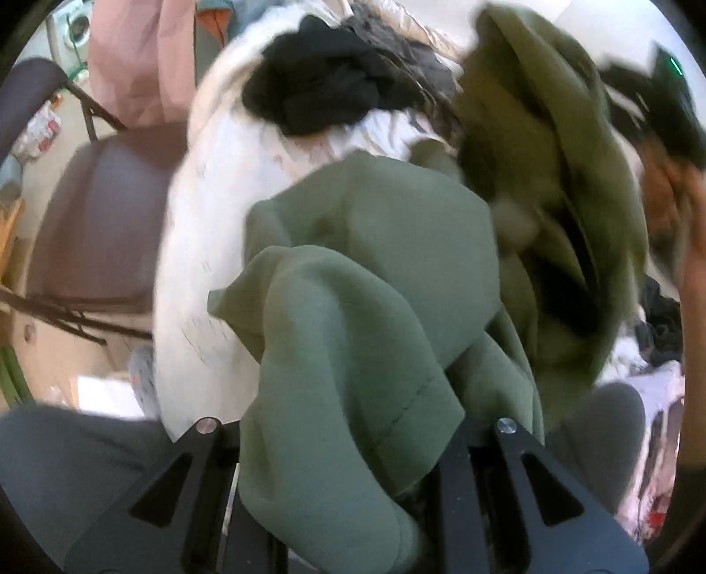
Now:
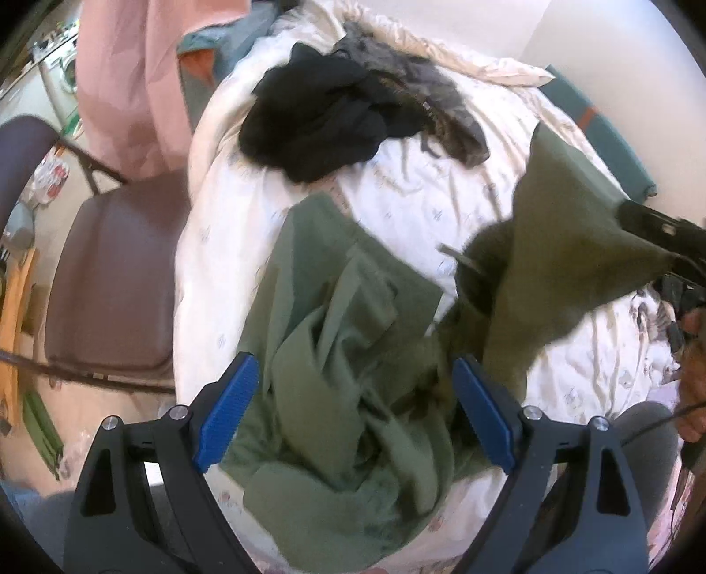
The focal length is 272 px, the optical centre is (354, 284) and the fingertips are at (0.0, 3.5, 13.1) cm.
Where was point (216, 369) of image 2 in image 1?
[198, 295]
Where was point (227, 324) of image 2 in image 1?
[214, 251]
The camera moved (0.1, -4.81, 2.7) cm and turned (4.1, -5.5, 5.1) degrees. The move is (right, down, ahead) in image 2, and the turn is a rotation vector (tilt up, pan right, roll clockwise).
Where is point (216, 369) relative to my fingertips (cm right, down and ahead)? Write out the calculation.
Match in image 1: (198, 295)
Lens distortion: too large to triangulate
Depth ≈ 24.9 cm
Right of the camera ≈ -14.5 cm
Down from the camera ≈ 9.0 cm
Offset = (right, down, depth) − fingertips = (-14.5, 9.0, 24.9) − (0.0, 3.5, 13.1) = (-14.5, 5.5, 11.8) cm
Between the fingers? no
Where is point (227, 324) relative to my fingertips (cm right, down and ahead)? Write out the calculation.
Match in image 1: (214, 251)
Lens distortion: too large to triangulate
Depth ≈ 27.0 cm
Right of the camera ≈ -13.8 cm
Down from the camera ≈ 4.4 cm
Offset = (right, down, depth) − fingertips = (-13.8, 4.4, 27.0) − (0.0, 3.5, 13.1) = (-13.8, 0.9, 13.9) cm
Between the fingers? no
